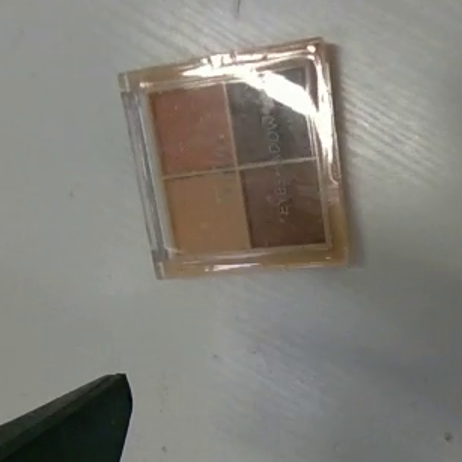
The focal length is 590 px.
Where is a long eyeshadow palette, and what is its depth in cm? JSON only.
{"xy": [232, 130], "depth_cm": 18.8}
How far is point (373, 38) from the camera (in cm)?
17.4
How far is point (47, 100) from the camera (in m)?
0.204
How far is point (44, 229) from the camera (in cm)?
21.9
